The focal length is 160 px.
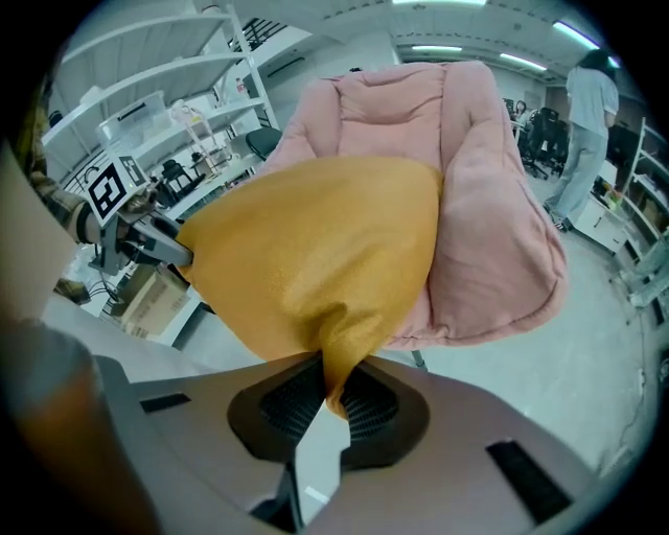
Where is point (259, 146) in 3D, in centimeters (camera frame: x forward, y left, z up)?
(74.8, 44.7, 75.5)

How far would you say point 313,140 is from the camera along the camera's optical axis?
0.444m

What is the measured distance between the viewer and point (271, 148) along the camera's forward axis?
0.833 meters

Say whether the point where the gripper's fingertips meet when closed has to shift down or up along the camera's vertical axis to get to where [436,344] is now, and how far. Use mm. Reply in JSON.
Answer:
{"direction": "down", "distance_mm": 35}

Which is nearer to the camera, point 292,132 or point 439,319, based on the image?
point 439,319

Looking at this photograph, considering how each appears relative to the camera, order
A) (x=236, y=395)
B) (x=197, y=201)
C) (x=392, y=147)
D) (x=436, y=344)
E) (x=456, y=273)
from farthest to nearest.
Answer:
1. (x=197, y=201)
2. (x=392, y=147)
3. (x=436, y=344)
4. (x=456, y=273)
5. (x=236, y=395)

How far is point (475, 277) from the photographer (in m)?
0.116

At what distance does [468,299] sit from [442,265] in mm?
54

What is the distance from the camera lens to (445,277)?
0.156 meters

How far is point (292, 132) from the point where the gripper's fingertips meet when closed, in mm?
628

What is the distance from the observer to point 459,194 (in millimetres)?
165

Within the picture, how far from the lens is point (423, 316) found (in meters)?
0.187

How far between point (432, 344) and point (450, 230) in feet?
0.462

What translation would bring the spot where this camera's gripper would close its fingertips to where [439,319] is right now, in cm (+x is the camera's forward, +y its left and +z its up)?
(5.6, -13.2, -0.3)

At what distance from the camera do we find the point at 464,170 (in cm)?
18.4

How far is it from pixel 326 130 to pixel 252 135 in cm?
64.6

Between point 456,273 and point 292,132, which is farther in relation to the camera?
point 292,132

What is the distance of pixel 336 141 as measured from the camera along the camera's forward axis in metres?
0.469

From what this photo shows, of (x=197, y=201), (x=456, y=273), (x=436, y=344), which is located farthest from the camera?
(x=197, y=201)

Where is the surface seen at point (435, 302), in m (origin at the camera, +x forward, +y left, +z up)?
(0.174, -0.125, -0.037)

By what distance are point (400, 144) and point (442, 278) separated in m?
0.466

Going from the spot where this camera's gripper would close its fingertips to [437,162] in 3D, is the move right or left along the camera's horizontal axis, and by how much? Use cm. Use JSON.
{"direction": "right", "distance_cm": 29.6}

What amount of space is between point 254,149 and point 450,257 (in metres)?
1.079

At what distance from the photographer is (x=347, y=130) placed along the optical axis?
1.457 ft

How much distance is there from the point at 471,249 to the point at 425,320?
10.6 centimetres

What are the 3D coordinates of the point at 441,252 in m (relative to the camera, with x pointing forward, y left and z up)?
(0.166, -0.128, 0.024)

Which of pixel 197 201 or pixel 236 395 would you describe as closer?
pixel 236 395
